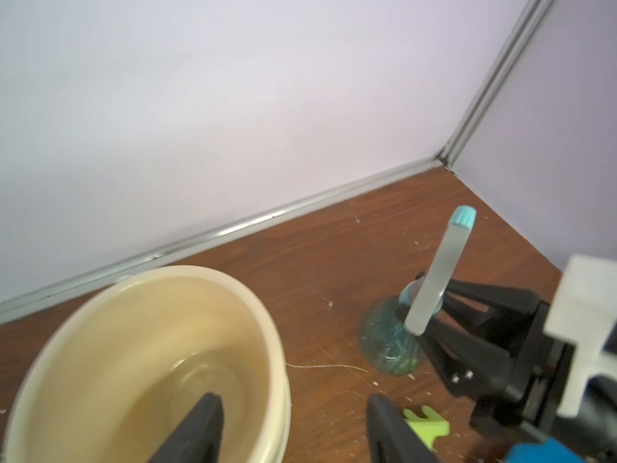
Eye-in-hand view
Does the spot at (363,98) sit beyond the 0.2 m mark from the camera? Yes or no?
yes
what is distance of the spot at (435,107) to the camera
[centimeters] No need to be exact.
Depth: 58 cm.
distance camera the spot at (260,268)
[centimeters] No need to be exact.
The spot at (260,268) sits about 47 cm away.
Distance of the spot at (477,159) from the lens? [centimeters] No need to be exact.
Looks like 65 cm.
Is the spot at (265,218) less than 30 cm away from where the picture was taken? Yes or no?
no
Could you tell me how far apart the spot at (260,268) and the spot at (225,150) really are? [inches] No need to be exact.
Estimated: 8 in.
